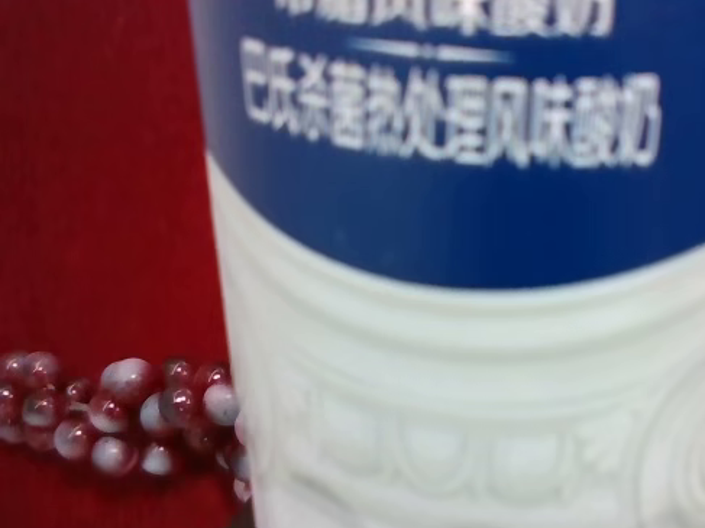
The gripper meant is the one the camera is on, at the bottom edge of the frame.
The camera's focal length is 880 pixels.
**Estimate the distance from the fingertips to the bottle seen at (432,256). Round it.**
3 in.

